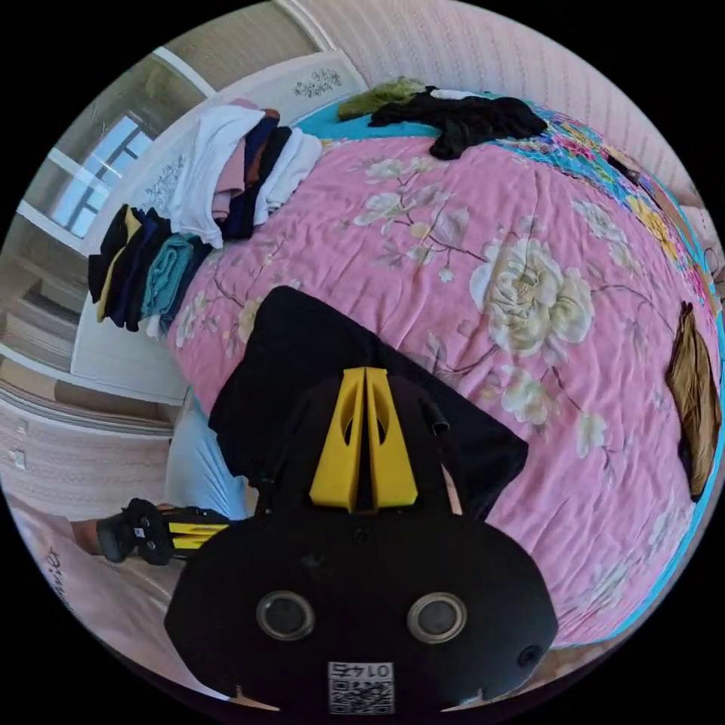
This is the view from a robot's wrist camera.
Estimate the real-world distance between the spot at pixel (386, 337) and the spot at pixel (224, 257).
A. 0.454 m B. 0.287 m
A

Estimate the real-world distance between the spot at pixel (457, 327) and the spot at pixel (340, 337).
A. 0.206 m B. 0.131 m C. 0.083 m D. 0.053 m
B

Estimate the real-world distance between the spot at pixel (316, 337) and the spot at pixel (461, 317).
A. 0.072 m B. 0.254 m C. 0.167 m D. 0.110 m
C

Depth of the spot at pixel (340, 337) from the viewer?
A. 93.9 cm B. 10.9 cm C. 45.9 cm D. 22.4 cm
D

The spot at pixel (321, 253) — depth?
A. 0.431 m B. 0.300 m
B

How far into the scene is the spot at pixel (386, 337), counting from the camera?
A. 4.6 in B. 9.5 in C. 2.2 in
B

